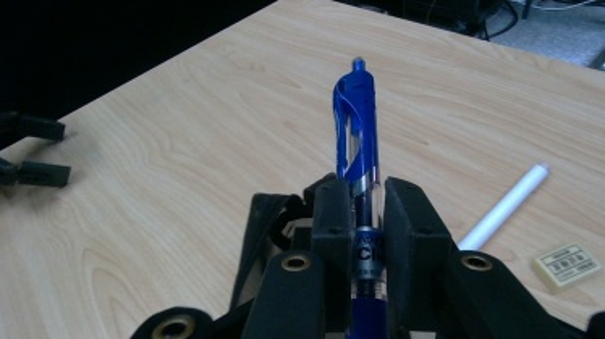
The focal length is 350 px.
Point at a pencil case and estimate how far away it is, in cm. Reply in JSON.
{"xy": [264, 231], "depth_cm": 20.5}
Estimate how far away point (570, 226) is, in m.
0.25
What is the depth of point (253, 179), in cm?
33.4
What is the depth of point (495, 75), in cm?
38.0
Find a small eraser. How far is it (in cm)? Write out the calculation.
Location: (568, 265)
Edge pixels: (541, 277), (589, 253)
Apparent span = sqrt((589 - 541)^2 + (277 - 253)^2) = 54 px
Actual span ≈ 3.5 cm
Distance = focal length * actual span / apparent span = 350 * 3.5 / 54 = 22.7 cm
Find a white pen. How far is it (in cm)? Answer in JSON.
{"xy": [507, 207], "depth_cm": 26.0}
